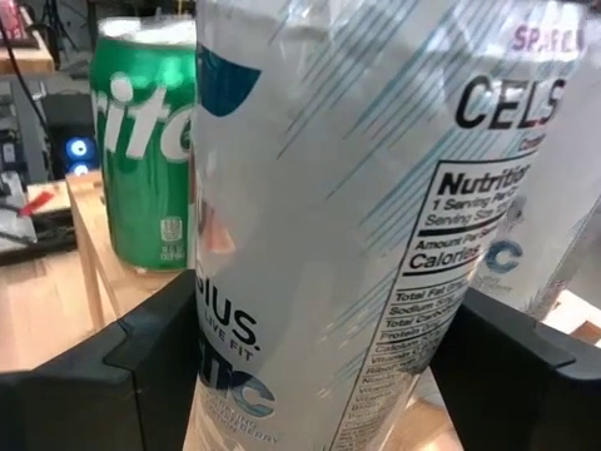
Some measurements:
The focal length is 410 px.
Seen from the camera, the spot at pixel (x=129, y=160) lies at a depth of 0.184 m.
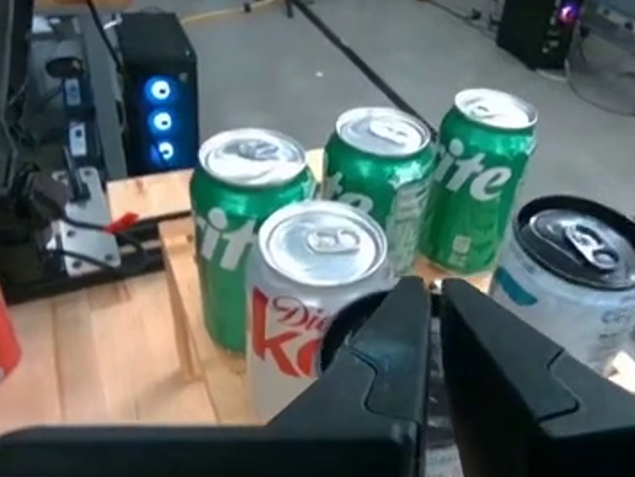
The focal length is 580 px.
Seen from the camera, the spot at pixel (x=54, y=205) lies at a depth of 0.560 m.
